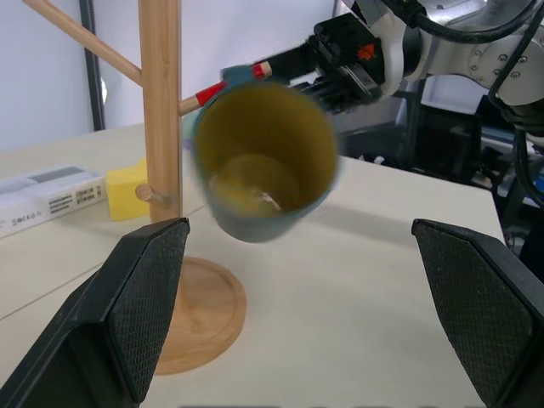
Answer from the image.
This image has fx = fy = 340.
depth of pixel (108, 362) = 6.0 cm.
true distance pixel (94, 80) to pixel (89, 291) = 98.1 cm.
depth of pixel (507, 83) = 26.3 cm.
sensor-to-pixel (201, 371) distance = 23.5 cm.
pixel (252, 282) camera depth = 32.5 cm.
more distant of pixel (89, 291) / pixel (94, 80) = Pixel (94, 80).
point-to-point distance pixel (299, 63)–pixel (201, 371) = 22.9 cm.
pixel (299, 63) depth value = 23.7 cm.
